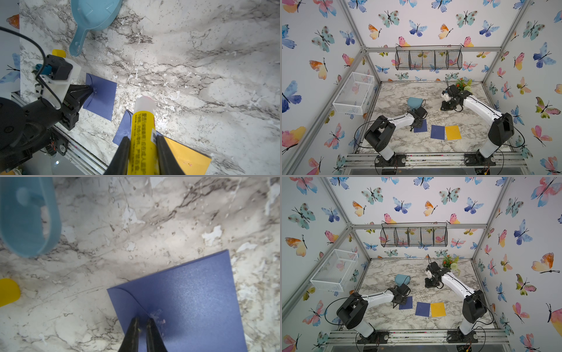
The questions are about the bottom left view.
to point at the navy envelope at pixel [189, 298] how must the gripper move in left right and up down
Answer in mm. Use a full sentence. In its own frame, the gripper should go toward the navy envelope at pixel [189, 298] by 45 millimetres to the right and 22 millimetres up.
For this image, determine the depth of the navy envelope at pixel [189, 298]. Answer in mm. Use a full sentence. The camera is separated from the navy envelope at pixel [189, 298] by 91 millimetres.
